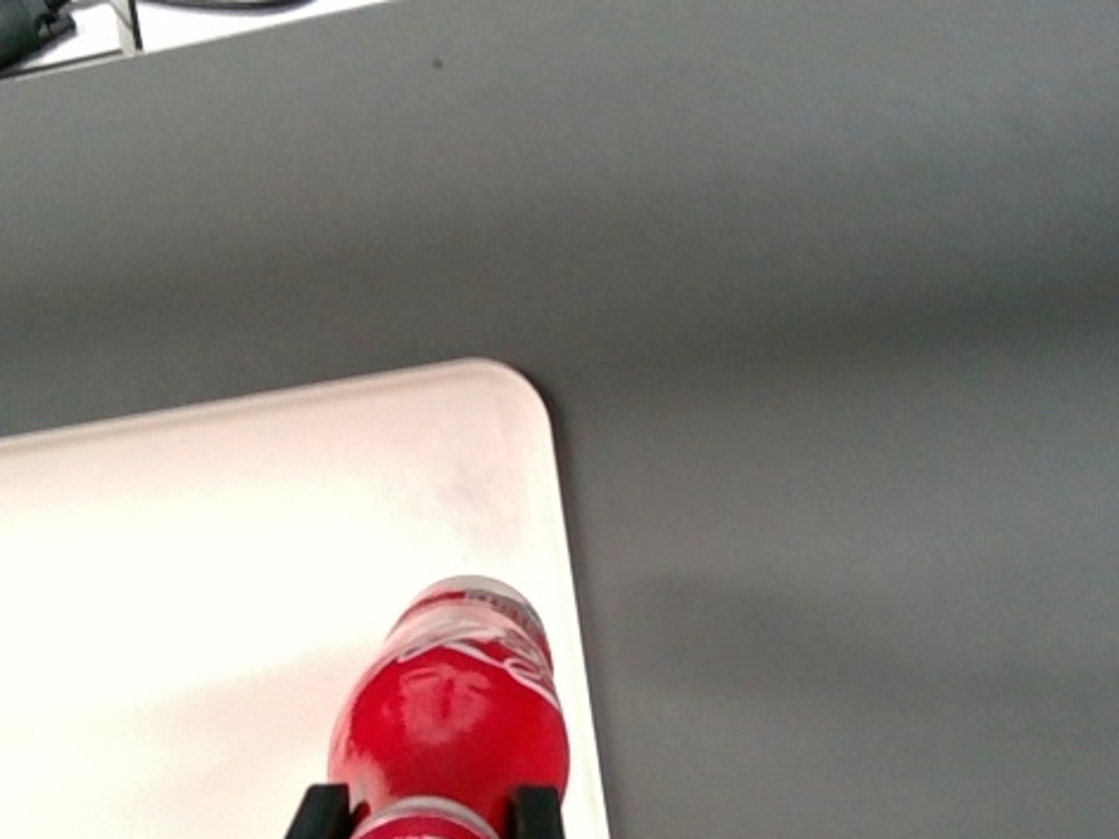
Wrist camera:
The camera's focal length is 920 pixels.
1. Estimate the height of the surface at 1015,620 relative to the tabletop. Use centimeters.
Approximately 0.0 cm.
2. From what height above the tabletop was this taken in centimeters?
Approximately 42.8 cm.
